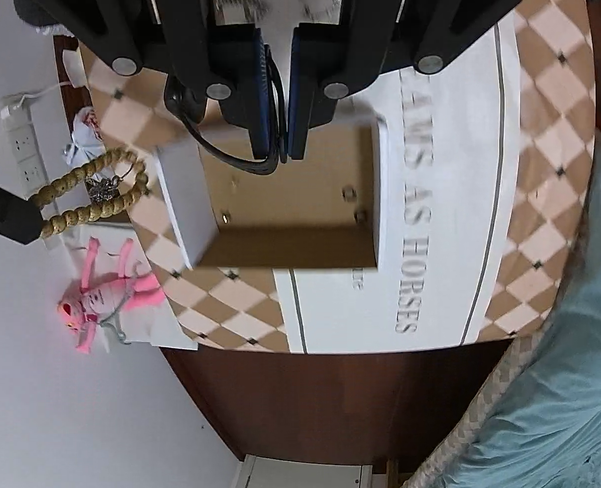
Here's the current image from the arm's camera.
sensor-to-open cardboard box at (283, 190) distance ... 29.4 centimeters
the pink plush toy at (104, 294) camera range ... 70.4 centimeters
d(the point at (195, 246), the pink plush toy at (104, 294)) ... 62.2 centimeters
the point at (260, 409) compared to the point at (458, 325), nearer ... The point at (458, 325)
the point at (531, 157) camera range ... 23.1 centimeters
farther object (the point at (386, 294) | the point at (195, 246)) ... The point at (386, 294)
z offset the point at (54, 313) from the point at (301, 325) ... 22.9 centimeters
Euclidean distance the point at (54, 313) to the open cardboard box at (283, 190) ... 77.1 centimeters
